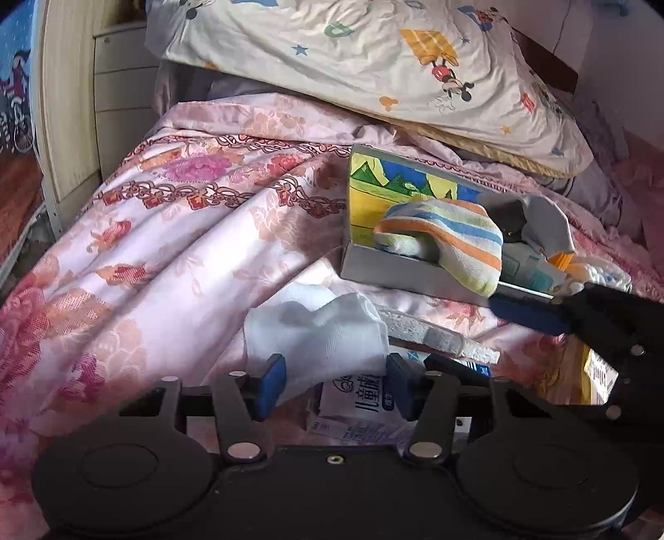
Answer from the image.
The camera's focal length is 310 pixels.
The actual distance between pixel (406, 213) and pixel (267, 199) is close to thirteen centimetres.
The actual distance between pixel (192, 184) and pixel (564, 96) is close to one hundred thirty-five centimetres.
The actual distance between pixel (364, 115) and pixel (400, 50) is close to fifteen centimetres.
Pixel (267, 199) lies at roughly twenty-eight centimetres from the camera.
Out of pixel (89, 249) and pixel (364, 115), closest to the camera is pixel (89, 249).
